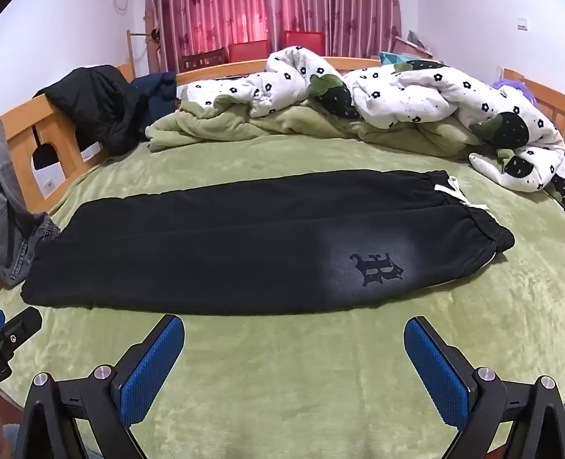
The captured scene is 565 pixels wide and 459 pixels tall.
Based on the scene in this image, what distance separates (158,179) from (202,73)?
62.4 centimetres

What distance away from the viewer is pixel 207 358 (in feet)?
0.857

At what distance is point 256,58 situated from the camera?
188.5 cm

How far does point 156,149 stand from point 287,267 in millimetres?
784

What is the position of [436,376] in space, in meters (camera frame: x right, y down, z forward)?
(0.055, 0.052, 0.070)

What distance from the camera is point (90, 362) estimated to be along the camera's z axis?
0.798 feet

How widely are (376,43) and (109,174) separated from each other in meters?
2.452

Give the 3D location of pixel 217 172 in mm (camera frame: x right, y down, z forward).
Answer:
(-168, -148, 643)

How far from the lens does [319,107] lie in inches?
29.93

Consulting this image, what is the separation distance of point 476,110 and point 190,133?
91.8 centimetres

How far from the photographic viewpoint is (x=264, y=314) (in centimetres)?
30.8

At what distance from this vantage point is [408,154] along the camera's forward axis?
681 mm

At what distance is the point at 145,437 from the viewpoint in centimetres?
17.9

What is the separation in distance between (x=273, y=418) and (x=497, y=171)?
0.798 m

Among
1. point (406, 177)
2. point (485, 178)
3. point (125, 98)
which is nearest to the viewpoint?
point (406, 177)

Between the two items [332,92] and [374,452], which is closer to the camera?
[374,452]

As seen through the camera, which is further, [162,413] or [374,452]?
[162,413]

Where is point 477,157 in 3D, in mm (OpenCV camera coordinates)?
(579, -226, 591)

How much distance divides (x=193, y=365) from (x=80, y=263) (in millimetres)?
318

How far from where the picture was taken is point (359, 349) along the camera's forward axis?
0.259m

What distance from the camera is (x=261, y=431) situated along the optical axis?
0.634 feet

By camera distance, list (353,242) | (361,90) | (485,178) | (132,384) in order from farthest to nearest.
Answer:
(361,90), (485,178), (353,242), (132,384)

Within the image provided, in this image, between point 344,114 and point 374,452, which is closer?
point 374,452
